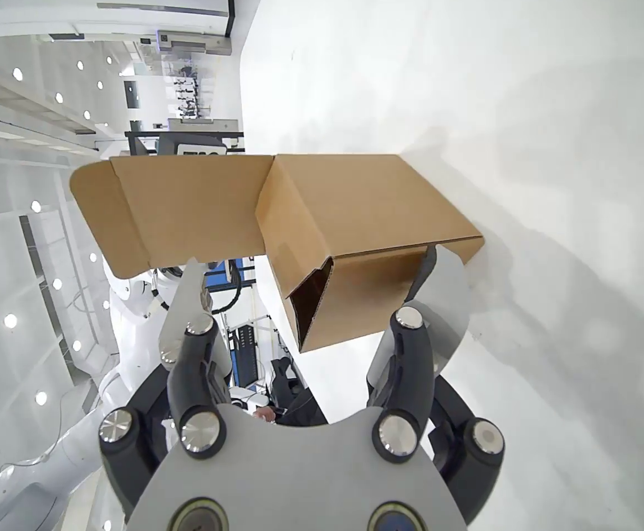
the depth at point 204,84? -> around 370 cm
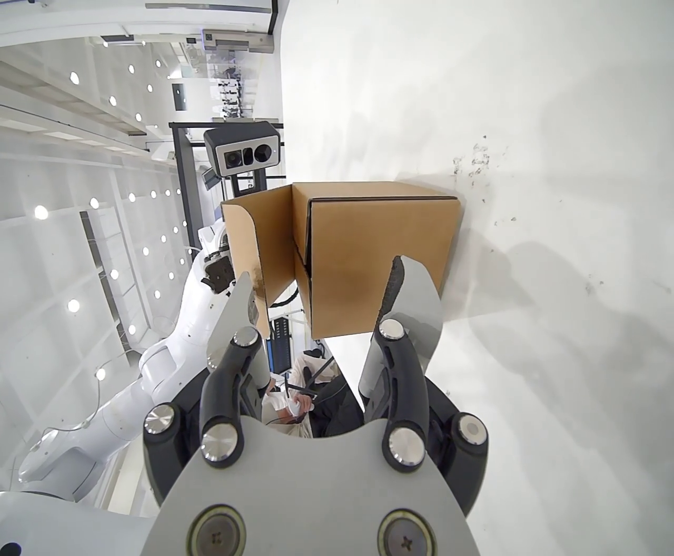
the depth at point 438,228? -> around 13 cm
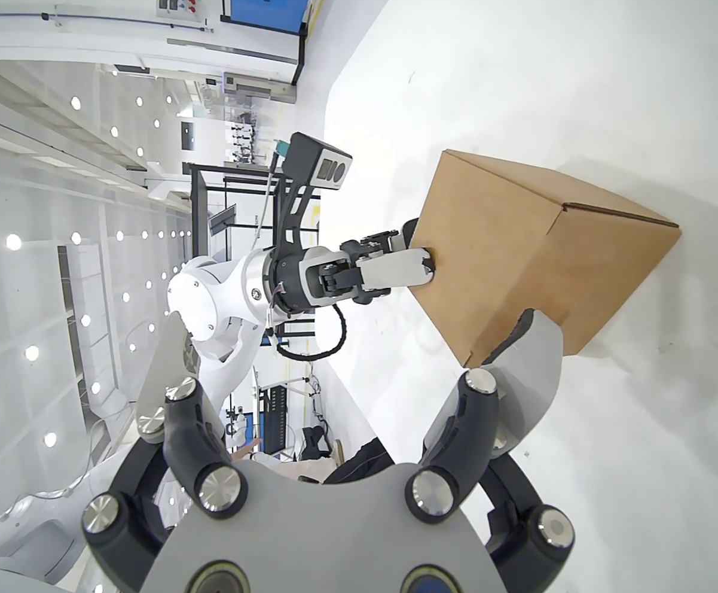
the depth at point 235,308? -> around 26 cm
